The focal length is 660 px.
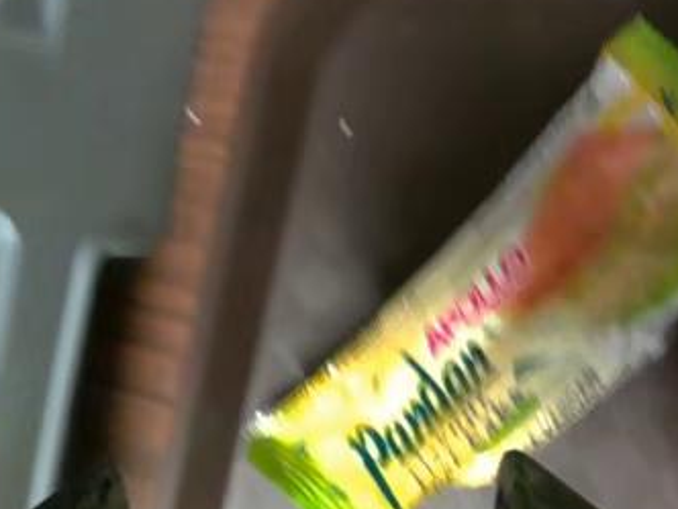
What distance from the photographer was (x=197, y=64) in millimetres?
184

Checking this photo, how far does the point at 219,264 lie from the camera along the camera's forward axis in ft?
0.590

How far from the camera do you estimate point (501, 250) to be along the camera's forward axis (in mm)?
159

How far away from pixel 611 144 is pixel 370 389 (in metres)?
0.078

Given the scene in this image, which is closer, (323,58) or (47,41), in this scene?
(47,41)

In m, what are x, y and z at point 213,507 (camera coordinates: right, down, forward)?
(-0.034, 0.069, 0.177)

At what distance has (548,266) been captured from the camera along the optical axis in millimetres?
154

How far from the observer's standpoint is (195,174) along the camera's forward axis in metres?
0.183

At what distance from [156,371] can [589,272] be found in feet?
0.377

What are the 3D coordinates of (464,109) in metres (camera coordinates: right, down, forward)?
(0.031, -0.036, 0.169)

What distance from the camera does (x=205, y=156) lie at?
0.183 metres

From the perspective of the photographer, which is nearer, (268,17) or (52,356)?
(52,356)

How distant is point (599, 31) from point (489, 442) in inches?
3.97

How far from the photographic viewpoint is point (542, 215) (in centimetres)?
15.6

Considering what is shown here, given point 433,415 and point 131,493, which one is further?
point 131,493

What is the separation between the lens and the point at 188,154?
18.4 cm

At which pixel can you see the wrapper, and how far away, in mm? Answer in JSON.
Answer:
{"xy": [529, 344], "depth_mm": 151}

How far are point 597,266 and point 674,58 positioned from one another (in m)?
0.050
